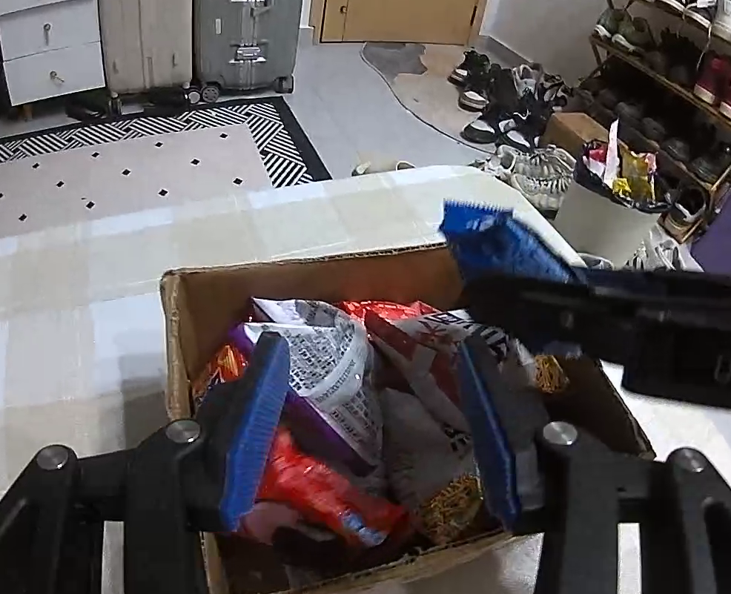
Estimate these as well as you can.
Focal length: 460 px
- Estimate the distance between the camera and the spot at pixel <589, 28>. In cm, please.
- The distance between the camera and the spot at pixel <589, 28> comes out to 174 centimetres.
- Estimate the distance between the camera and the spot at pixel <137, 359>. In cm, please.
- The distance between the camera and the spot at pixel <137, 359> comes out to 28 centimetres.
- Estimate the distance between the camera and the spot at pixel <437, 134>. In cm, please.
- The distance between the camera and the spot at pixel <437, 134> comes out to 156 centimetres.
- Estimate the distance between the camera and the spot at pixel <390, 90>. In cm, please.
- The distance between the camera and the spot at pixel <390, 90> comes out to 176 centimetres.
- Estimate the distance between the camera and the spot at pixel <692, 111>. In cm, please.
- The distance between the camera and the spot at pixel <692, 111> comes out to 135 centimetres.
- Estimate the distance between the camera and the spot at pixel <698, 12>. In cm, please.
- The distance between the camera and the spot at pixel <698, 12> comes out to 102 centimetres.
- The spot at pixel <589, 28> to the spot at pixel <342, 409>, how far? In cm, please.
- Taking depth into account, the spot at pixel <589, 28> and the spot at pixel <342, 409> are 230 centimetres apart.
